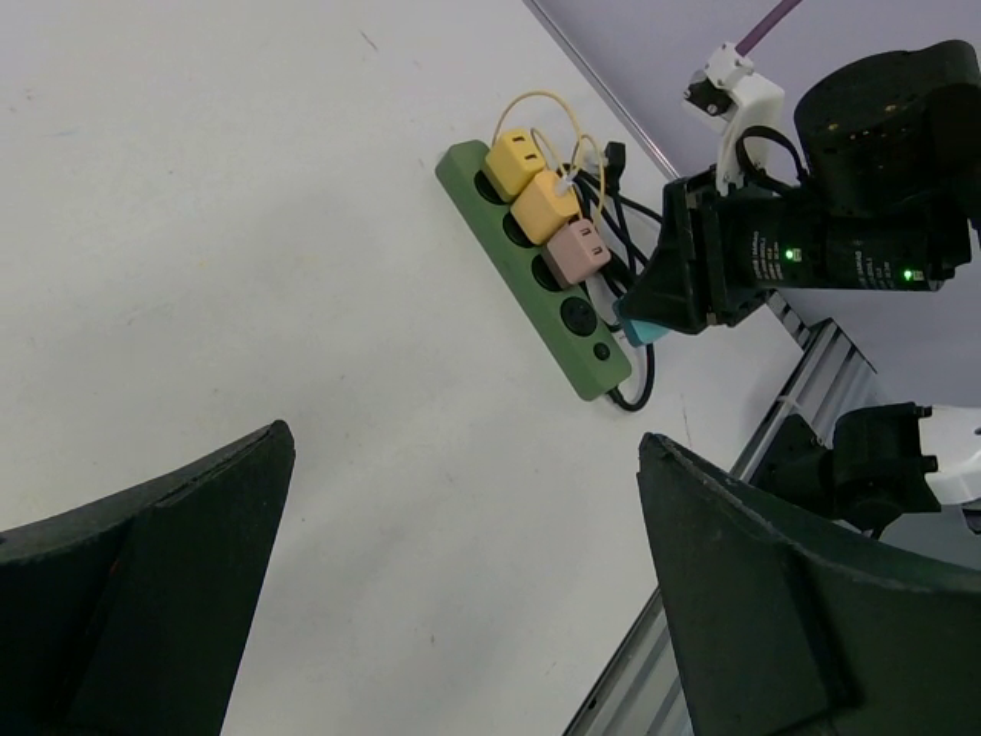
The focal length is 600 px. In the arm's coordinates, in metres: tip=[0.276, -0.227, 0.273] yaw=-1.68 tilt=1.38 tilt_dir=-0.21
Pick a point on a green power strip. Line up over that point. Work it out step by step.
Green power strip: pixel (587, 353)
Spot straight below the gripper: (280, 576)
Offset right in the picture ~ 0.212 m
Offset up in the picture ~ 0.192 m
Picture right, in the arm's axes = (cos(yaw), sin(yaw)) = (cos(-1.68), sin(-1.68)) = (-0.109, -0.994)
Picture up, in the arm's axes = (-sin(yaw), cos(yaw)) = (0.994, -0.109)
Move = offset right * picture right + offset up * picture up = 0.212 * (-0.109, -0.994) + 0.192 * (0.994, -0.109) = (0.168, -0.232) m
Goal = tip + move = (0.276, -0.227) + (0.168, -0.232) = (0.444, -0.459) m
Distance to move = sqrt(0.168**2 + (-0.232)**2) = 0.286 m
Lined up already (within 0.02 m)? 0.286 >= 0.02, so no
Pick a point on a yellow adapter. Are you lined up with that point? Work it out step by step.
Yellow adapter: pixel (515, 160)
Spot straight below the gripper: (280, 576)
Offset right in the picture ~ 0.115 m
Offset up in the picture ~ 0.318 m
Picture right, in the arm's axes = (cos(yaw), sin(yaw)) = (cos(-1.68), sin(-1.68)) = (-0.109, -0.994)
Picture up, in the arm's axes = (-sin(yaw), cos(yaw)) = (0.994, -0.109)
Move = offset right * picture right + offset up * picture up = 0.115 * (-0.109, -0.994) + 0.318 * (0.994, -0.109) = (0.304, -0.149) m
Goal = tip + move = (0.276, -0.227) + (0.304, -0.149) = (0.580, -0.376) m
Distance to move = sqrt(0.304**2 + (-0.149)**2) = 0.339 m
Lined up (within 0.02 m)? 0.339 >= 0.02, so no
